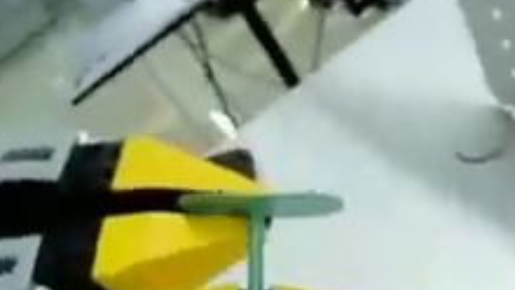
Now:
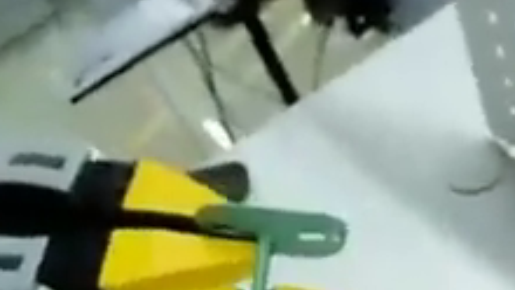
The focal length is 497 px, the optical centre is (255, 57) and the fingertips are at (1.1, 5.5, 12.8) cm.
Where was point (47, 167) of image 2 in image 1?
[37, 159]
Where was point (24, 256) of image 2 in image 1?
[19, 256]
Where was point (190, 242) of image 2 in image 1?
[181, 223]
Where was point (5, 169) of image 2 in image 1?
out of view
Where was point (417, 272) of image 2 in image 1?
[429, 243]
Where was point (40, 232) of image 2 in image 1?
[34, 231]
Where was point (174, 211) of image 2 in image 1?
[162, 186]
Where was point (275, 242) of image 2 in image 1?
[270, 216]
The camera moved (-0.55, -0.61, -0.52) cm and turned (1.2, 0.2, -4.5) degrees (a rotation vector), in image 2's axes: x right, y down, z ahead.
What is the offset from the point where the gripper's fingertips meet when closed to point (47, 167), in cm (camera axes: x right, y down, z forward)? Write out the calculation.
In image 1: (37, 159)
Lens distortion: too large to triangulate
Depth ≈ 17.1 cm
Right of the camera ≈ -7.7 cm
Down from the camera ≈ 4.1 cm
Offset = (right, down, depth) − fingertips = (-7.7, 4.1, 17.1) − (1.1, 5.5, 12.8) = (-8.8, -1.4, 4.3) cm
If I closed now, would that point be between the fingertips? no
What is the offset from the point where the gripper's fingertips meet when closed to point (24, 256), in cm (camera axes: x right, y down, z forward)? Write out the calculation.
In image 1: (19, 256)
Lens distortion: too large to triangulate
Depth ≈ 13.4 cm
Right of the camera ≈ -7.2 cm
Down from the camera ≈ 6.2 cm
Offset = (right, down, depth) − fingertips = (-7.2, 6.2, 13.4) − (1.1, 5.5, 12.8) = (-8.3, 0.7, 0.6) cm
If I closed now, would that point be between the fingertips? no
